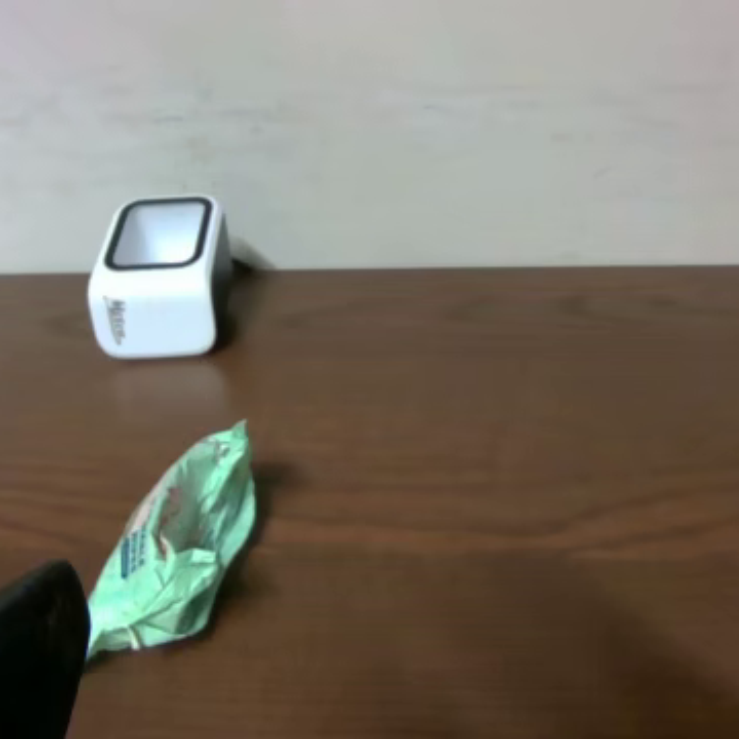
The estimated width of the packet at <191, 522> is 1.8 in.
